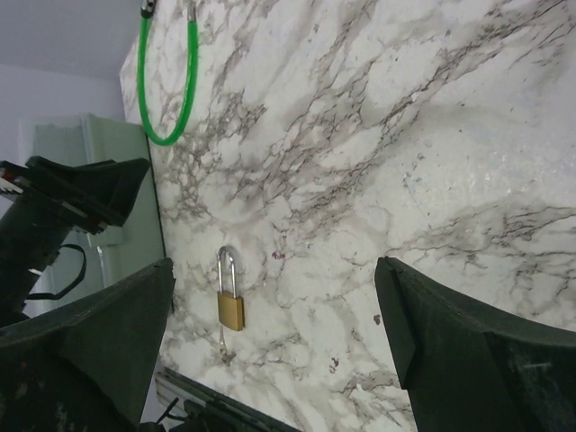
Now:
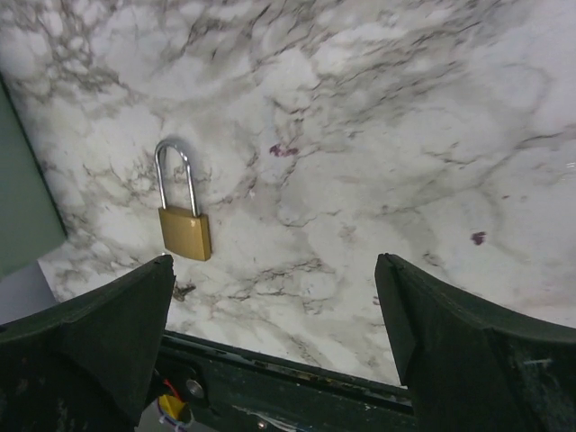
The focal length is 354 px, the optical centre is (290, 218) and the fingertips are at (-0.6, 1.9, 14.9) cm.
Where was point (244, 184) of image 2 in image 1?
[260, 277]
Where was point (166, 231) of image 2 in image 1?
[220, 308]
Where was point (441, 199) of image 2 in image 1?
[354, 290]
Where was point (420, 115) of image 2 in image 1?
[337, 234]
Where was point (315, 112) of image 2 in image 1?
[291, 232]
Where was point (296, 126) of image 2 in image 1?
[283, 240]
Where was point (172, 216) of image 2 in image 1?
[224, 297]
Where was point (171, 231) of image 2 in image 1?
[222, 308]
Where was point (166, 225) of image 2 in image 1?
[220, 303]
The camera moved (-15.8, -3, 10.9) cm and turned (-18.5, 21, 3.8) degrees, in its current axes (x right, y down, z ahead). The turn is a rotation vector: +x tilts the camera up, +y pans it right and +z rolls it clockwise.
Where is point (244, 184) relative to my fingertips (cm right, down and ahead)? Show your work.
In image 1: (260, 277)
Lens distortion: small
Without the rotation = (260, 277) rotated by (18.5, -21, -3.8) degrees = (118, 167)
Shift in x = 118 − 244 = -126 px
Pixels from centre = 118 − 290 = -172 px
Depth = (focal length × move right − pixels from centre × move ahead) ÷ shift = (354 × (-15.8) − (-172) × 10.9) ÷ (-126) = (-5593.2 − (-1874.8)) ÷ (-126) = -3718.4 ÷ (-126) = 29.5 cm
Right of the camera = (x − centre x) × depth ÷ focal length = (244 − 290) × 29.5 ÷ 354 = -3.8 cm
Down from the camera = (y − centre y) × depth ÷ focal length = (184 − 218) × 29.5 ÷ 354 = -2.8 cm
From the fingertips = (right, down, depth) − fingertips = (-3.8, -2.8, 29.5) − (-0.6, 1.9, 14.9) = (-3.2, -4.7, 14.6) cm
Between the fingers? no
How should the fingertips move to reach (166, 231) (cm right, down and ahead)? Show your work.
In image 1: (220, 308)
Lens distortion: small
Without the rotation = (220, 308) rotated by (18.5, -21, -3.8) degrees = (75, 205)
Shift in x = 75 − 166 = -91 px
Pixels from centre = 75 − 290 = -215 px
Depth = (focal length × move right − pixels from centre × move ahead) ÷ shift = (354 × (-15.8) − (-215) × 10.9) ÷ (-91) = (-5593.2 − (-2343.5)) ÷ (-91) = -3249.7 ÷ (-91) = 35.7 cm
Right of the camera = (x − centre x) × depth ÷ focal length = (166 − 290) × 35.7 ÷ 354 = -12.5 cm
Down from the camera = (y − centre y) × depth ÷ focal length = (231 − 218) × 35.7 ÷ 354 = 1.3 cm
From the fingertips = (right, down, depth) − fingertips = (-12.5, 1.3, 35.7) − (-0.6, 1.9, 14.9) = (-11.9, -0.6, 20.8) cm
Between the fingers? no
